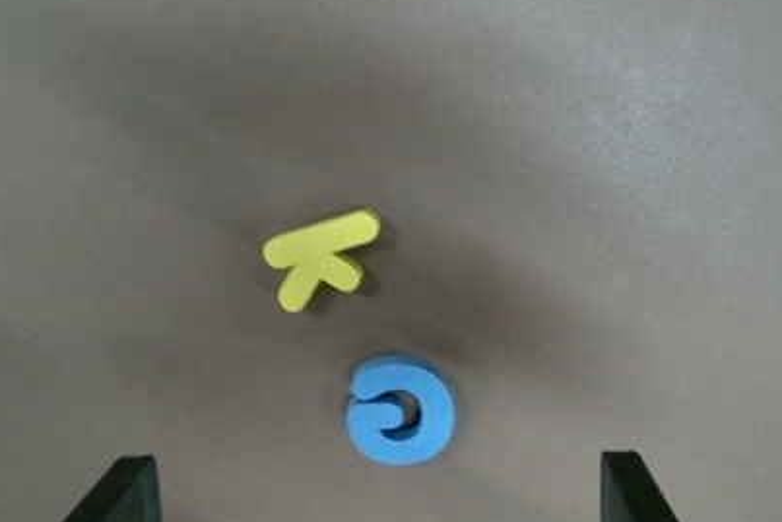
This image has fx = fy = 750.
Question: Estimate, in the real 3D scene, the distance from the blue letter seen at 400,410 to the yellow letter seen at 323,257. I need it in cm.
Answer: About 5.0cm

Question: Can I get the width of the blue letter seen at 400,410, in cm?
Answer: About 3.1cm

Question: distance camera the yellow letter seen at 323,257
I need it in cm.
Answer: About 21.0cm

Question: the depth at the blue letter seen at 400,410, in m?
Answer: About 0.217m

